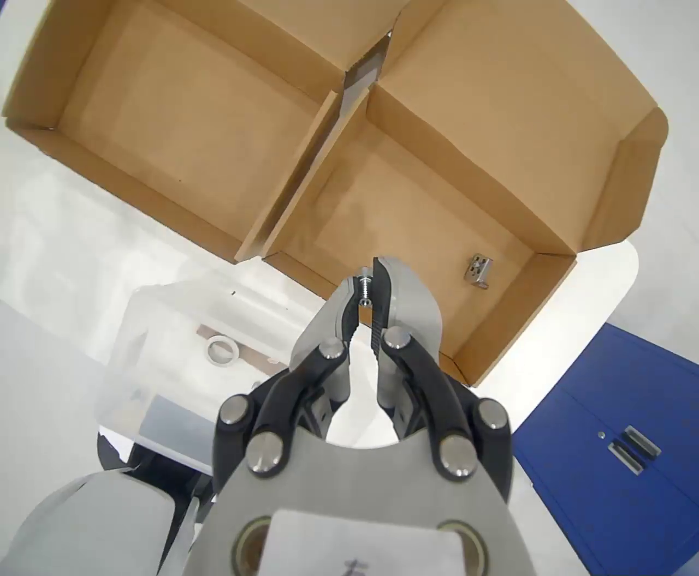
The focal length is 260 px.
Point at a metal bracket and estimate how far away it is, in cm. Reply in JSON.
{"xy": [479, 271], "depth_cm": 35.3}
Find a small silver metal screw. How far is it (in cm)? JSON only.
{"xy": [365, 288], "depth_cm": 12.5}
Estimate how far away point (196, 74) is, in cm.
29.5
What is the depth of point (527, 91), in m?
0.291
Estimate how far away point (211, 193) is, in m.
0.325
